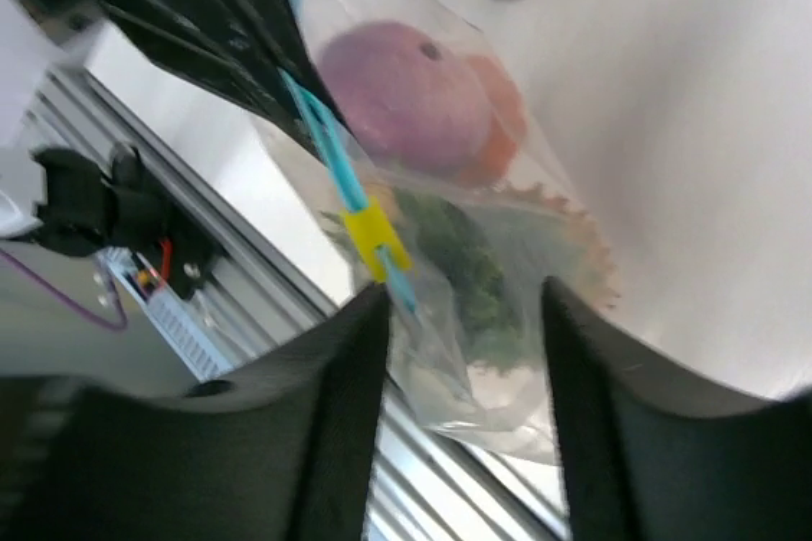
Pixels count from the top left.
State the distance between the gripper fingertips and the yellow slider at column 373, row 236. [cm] 2.9
